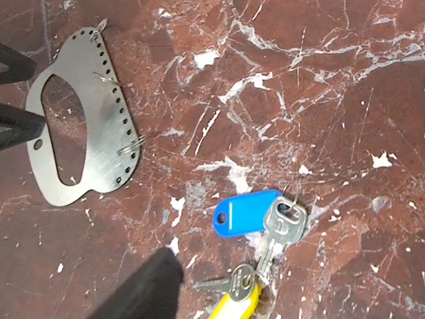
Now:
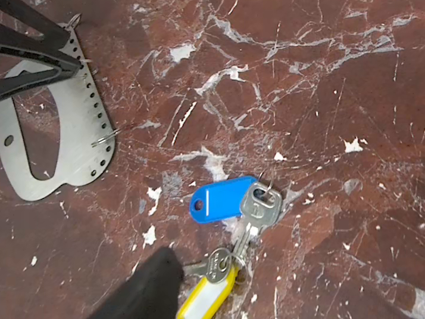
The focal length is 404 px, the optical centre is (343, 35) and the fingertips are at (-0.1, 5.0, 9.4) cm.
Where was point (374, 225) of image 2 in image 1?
[404, 247]
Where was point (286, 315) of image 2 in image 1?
out of view
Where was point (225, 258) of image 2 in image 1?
[249, 275]
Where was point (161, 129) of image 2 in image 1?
[185, 137]
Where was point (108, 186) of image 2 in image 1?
[132, 194]
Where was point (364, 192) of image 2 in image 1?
[393, 211]
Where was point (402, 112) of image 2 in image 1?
out of view
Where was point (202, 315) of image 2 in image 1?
out of view
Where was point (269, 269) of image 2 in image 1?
[293, 288]
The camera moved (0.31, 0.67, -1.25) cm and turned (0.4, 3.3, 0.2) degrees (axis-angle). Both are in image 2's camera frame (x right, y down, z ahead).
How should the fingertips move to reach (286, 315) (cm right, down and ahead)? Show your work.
In image 1: out of view, so can't triangulate
Depth ≈ 22.6 cm
Right of the camera ≈ -3.2 cm
Down from the camera ≈ 14.6 cm
From the fingertips = (right, down, depth) − fingertips = (-3.2, 14.6, 22.6) − (-0.1, 5.0, 9.4) = (-3.1, 9.6, 13.2) cm
Between the fingers? no
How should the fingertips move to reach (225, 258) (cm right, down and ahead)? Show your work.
In image 1: (249, 275)
Lens distortion: small
Without the rotation = (249, 275) rotated by (-0.4, -3.3, -0.2) degrees = (225, 283)
Parallax in y = 283 − 258 = 25 px
Pixels from centre = 283 − 35 = 248 px
Depth = (focal length × move down − pixels from centre × move ahead) ÷ parallax = (404 × 0.67 − 248 × (-1.25)) ÷ 25 = (270.68 − (-310)) ÷ 25 = 580.68 ÷ 25 = 23.2 cm
Right of the camera ≈ -6.8 cm
Down from the camera ≈ 11.9 cm
From the fingertips = (right, down, depth) − fingertips = (-6.8, 11.9, 23.2) − (-0.1, 5.0, 9.4) = (-6.7, 6.9, 13.8) cm
Between the fingers? no
